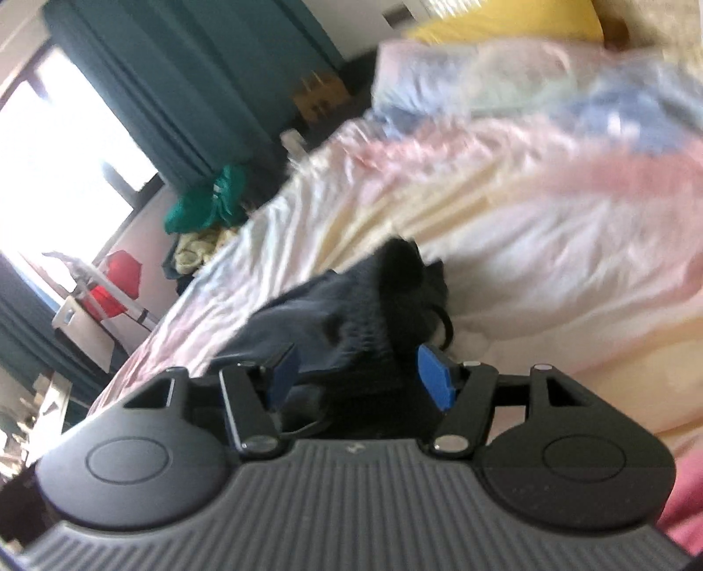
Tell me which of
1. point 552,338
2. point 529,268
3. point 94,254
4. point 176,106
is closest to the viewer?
point 552,338

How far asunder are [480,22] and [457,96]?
1.066ft

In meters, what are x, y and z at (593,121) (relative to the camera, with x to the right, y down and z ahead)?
(0.346, -0.228, 0.348)

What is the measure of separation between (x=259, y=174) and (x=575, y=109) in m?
1.23

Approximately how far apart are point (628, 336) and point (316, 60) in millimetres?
1954

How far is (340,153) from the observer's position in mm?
772

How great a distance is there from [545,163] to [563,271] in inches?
7.32

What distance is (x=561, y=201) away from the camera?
12.30 inches

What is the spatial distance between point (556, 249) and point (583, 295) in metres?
0.07

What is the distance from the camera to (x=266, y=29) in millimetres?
1382

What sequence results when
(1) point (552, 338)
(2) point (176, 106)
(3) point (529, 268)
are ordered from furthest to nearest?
(2) point (176, 106) → (3) point (529, 268) → (1) point (552, 338)

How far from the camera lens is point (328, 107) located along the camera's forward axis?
1474mm

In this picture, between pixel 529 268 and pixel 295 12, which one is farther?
pixel 295 12

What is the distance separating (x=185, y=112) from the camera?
1.37m

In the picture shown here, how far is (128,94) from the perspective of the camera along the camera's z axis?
46.77 inches

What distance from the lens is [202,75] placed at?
133.5 cm

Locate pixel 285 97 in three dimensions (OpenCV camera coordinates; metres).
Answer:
(-0.401, -0.991, 1.585)

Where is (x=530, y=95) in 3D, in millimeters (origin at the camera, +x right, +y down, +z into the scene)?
(316, -333, 472)

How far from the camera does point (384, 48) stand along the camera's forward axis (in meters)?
0.85

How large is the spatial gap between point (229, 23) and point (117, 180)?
1124mm

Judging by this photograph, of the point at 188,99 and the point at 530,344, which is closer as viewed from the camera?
the point at 530,344

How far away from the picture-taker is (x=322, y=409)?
199mm

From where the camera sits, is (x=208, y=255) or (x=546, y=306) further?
(x=208, y=255)
